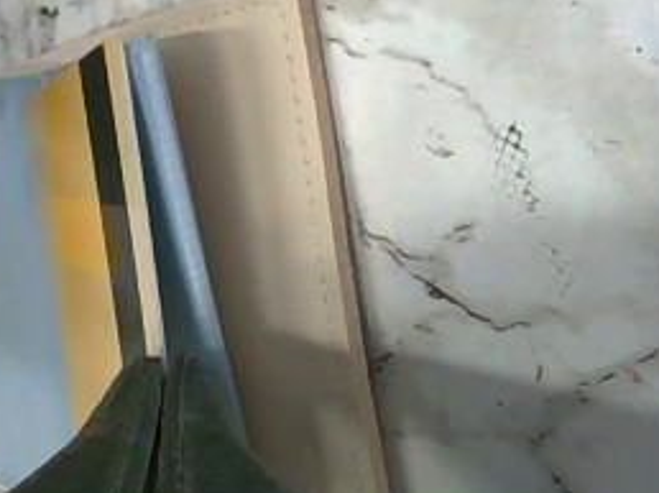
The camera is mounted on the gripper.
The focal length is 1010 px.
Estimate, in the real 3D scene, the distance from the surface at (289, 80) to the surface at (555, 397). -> The surface at (289, 80) and the surface at (555, 397) sit about 56 mm from each other.
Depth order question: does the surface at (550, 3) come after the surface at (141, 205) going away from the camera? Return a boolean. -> False
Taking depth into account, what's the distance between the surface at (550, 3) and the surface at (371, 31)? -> Measured point to point, the surface at (550, 3) and the surface at (371, 31) are 27 mm apart.
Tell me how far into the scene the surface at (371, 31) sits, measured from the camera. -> The surface at (371, 31) appears at a camera distance of 136 mm.
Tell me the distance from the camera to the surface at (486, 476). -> From the lens, the surface at (486, 476) is about 140 mm away.
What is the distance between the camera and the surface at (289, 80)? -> From where the picture was taken, the surface at (289, 80) is about 143 mm away.
